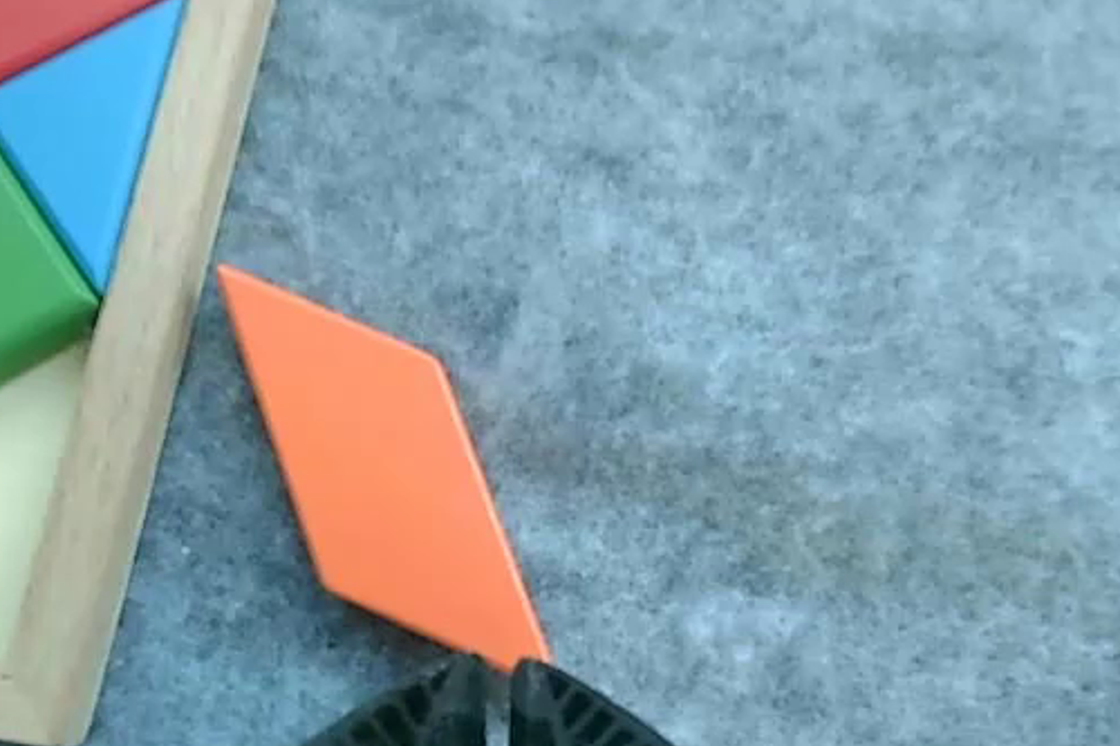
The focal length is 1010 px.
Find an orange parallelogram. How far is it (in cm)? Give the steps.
Position in the image: (384, 467)
Endpoints: (289, 497), (468, 432)
Size in pixels = sqrt((468 - 289)**2 + (497 - 432)**2) = 190 px
Actual size ~ 2.5 cm
Distance = focal length * actual size / size in pixels = 1010 * 2.5 / 190 = 13.3 cm
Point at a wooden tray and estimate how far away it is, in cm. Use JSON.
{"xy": [137, 384], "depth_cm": 13.9}
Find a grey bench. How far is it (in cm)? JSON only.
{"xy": [881, 292], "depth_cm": 15.8}
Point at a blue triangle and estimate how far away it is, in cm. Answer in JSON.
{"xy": [86, 124], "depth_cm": 14.4}
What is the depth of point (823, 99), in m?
0.17
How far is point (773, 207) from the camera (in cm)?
16.0
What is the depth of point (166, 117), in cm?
14.6
